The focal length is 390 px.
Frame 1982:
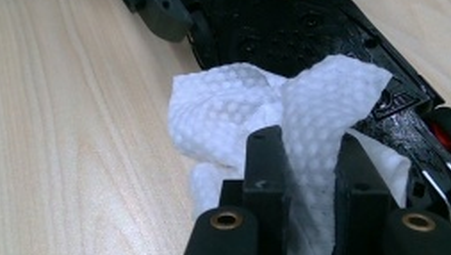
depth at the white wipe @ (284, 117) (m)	0.086
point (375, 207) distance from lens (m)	0.067
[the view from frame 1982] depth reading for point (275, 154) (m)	0.080
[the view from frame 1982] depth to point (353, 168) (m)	0.075
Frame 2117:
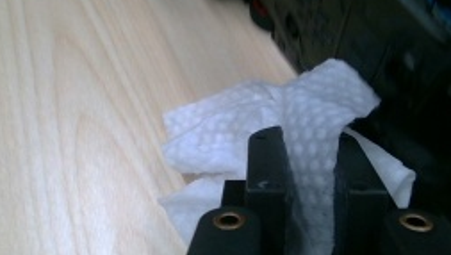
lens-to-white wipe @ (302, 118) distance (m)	0.082
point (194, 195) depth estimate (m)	0.095
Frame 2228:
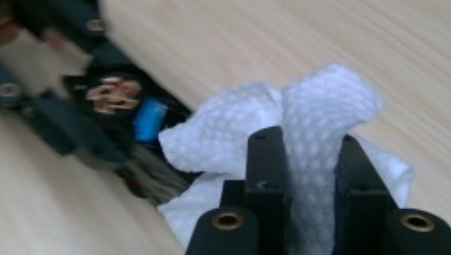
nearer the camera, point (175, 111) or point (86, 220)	point (175, 111)
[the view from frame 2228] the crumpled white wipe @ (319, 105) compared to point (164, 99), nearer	crumpled white wipe @ (319, 105)
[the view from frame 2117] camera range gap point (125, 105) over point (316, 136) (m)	0.056
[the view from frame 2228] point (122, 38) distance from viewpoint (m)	0.260
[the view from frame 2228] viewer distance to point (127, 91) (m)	0.142
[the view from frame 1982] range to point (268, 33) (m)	0.154
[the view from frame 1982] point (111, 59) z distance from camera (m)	0.208
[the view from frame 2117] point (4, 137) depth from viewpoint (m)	0.132
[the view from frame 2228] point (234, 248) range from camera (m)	0.060
